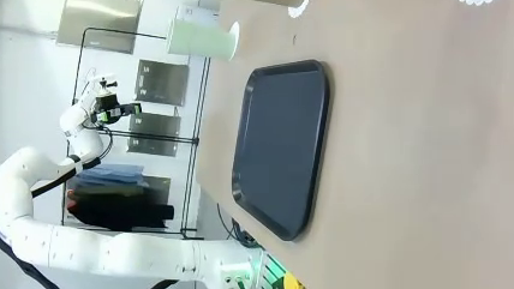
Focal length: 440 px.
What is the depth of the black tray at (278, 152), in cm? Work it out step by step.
Actual size ~ 26.1 cm
Opposite edges: (266, 226), (292, 64)
Size in the image = sqrt((292 - 266)**2 + (226 - 64)**2) = 164 px
Depth = focal length * actual size / size in the image = 440 * 26.1 / 164 = 70.0 cm
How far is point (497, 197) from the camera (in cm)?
30.8
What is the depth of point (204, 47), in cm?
97.5
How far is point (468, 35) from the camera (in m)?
0.341
